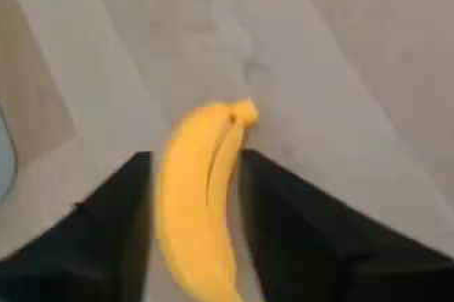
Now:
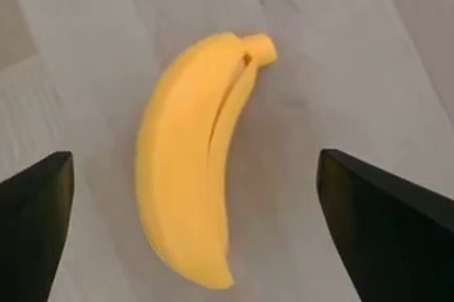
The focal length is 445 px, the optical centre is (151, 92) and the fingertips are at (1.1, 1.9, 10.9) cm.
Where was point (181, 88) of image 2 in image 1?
[182, 147]
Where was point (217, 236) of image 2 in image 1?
[223, 265]
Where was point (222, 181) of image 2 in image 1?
[222, 220]
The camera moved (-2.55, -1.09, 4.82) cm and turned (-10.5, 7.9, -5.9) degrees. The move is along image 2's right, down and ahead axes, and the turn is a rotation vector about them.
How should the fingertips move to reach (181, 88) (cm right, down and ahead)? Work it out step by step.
In image 1: (182, 147)
Lens distortion: small
With the camera's turn undone = (182, 147) rotated by (10.5, -7.9, 5.9) degrees = (119, 65)
Disparity in x = 119 - 181 = -62 px
Pixels from centre = 119 - 151 = -32 px
Depth = (focal length * move right - pixels from centre * move ahead) / disparity = (445 * (-2.55) - (-32) * 4.82) / (-62) = (-1134.75 - (-154.24)) / (-62) = -980.51 / (-62) = 15.8 cm
Right of the camera = (x - centre x) * depth / focal length = (181 - 151) * 15.8 / 445 = 1.1 cm
Down from the camera = (y - centre y) * depth / focal length = (88 - 92) * 15.8 / 445 = -0.1 cm
From the fingertips = (right, down, depth) - fingertips = (1.1, -0.1, 15.8) - (1.1, 1.9, 10.9) = (0.0, -2.0, 4.9) cm
Between the fingers? no
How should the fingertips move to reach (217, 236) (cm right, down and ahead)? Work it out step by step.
In image 1: (223, 265)
Lens distortion: small
With the camera's turn undone = (223, 265) rotated by (10.5, -7.9, 5.9) degrees = (146, 178)
Disparity in x = 146 - 217 = -71 px
Pixels from centre = 146 - 151 = -5 px
Depth = (focal length * move right - pixels from centre * move ahead) / disparity = (445 * (-2.55) - (-5) * 4.82) / (-71) = (-1134.75 - (-24.1)) / (-71) = -1110.65 / (-71) = 15.6 cm
Right of the camera = (x - centre x) * depth / focal length = (217 - 151) * 15.6 / 445 = 2.3 cm
Down from the camera = (y - centre y) * depth / focal length = (236 - 92) * 15.6 / 445 = 5.0 cm
From the fingertips = (right, down, depth) - fingertips = (2.3, 5.0, 15.6) - (1.1, 1.9, 10.9) = (1.2, 3.1, 4.7) cm
Between the fingers? no
